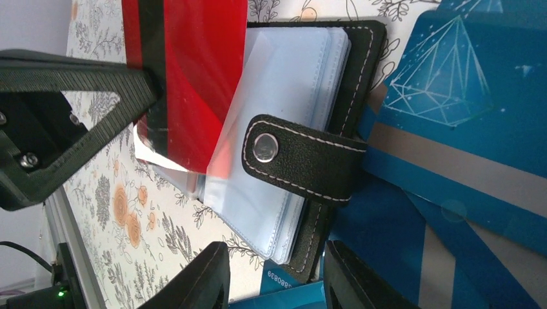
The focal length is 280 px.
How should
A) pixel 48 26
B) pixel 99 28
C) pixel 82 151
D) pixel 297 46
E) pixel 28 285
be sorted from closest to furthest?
pixel 297 46
pixel 82 151
pixel 99 28
pixel 48 26
pixel 28 285

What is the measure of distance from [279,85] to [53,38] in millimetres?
553

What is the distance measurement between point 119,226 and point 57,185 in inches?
6.59

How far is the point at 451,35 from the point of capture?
0.265ft

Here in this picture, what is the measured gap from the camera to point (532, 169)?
0.068 meters

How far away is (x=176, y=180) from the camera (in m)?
0.160

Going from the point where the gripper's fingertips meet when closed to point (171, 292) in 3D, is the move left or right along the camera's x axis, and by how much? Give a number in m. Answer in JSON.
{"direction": "left", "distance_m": 0.025}

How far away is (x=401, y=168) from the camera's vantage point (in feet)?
0.295

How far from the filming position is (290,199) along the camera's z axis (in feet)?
0.366

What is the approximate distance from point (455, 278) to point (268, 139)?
0.227ft

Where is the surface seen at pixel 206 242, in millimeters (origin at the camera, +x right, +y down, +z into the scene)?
(-42, 52, 169)

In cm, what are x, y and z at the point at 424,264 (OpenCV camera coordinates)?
(4.7, 3.3, 8.6)

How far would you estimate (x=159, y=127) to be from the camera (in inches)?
5.49

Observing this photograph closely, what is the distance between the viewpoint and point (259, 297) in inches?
5.28

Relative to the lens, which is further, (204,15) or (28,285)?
(28,285)

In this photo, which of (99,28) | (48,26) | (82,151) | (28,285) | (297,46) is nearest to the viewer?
(297,46)

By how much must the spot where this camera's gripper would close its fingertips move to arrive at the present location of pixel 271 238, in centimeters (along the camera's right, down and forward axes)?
(-0.3, 0.0, 2.0)

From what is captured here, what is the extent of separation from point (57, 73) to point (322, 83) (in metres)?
0.110

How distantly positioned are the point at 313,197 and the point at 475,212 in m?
0.045

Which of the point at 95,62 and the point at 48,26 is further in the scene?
the point at 48,26

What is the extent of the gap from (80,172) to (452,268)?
0.453 meters

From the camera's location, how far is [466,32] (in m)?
0.078

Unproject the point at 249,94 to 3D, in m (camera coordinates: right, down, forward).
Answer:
(-0.011, -0.026, 0.117)

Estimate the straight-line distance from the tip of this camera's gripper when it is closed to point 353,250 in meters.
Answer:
0.028

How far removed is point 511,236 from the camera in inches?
2.79

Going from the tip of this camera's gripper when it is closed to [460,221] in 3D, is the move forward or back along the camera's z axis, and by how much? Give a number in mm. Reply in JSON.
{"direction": "back", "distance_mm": 17}

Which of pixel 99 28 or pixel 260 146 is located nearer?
pixel 260 146
